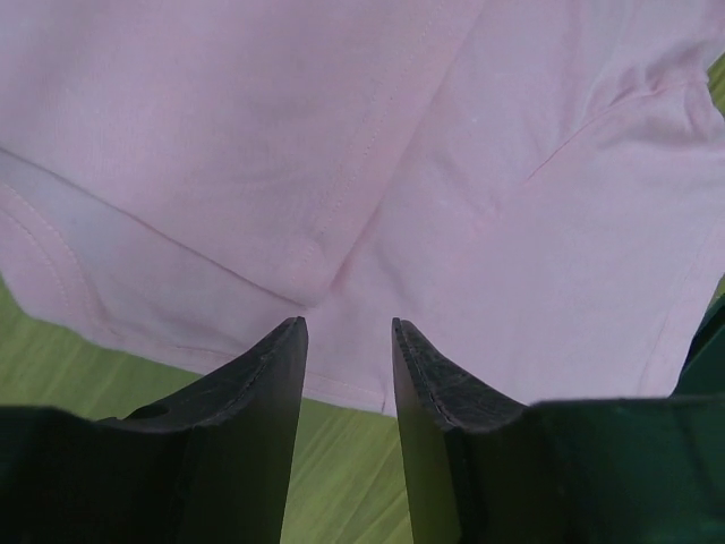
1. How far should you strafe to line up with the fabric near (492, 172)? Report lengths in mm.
62 mm right
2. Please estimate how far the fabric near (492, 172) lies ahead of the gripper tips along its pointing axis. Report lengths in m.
0.078 m
